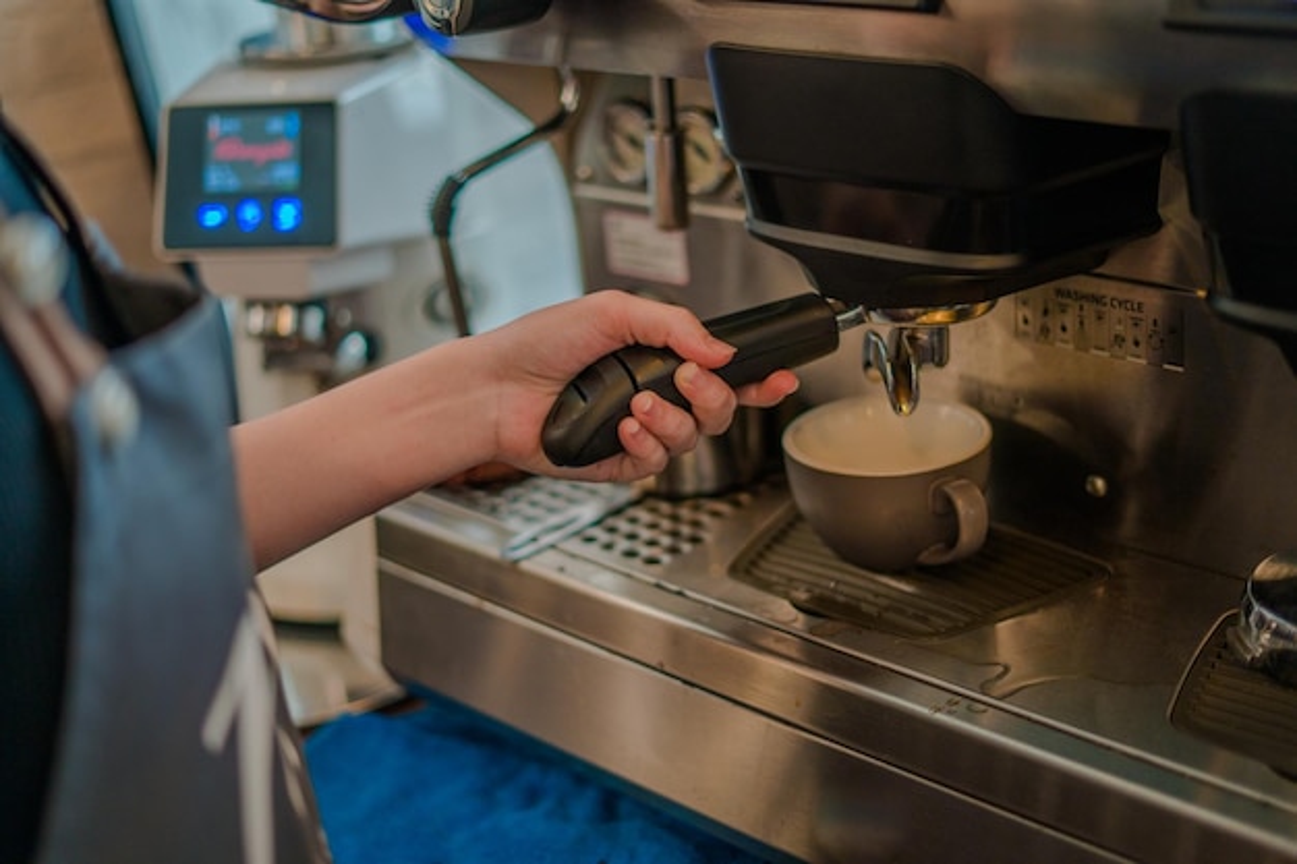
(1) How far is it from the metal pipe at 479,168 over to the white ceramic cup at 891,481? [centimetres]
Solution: 29
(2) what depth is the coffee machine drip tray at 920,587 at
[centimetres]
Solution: 122
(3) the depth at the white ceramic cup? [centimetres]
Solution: 119
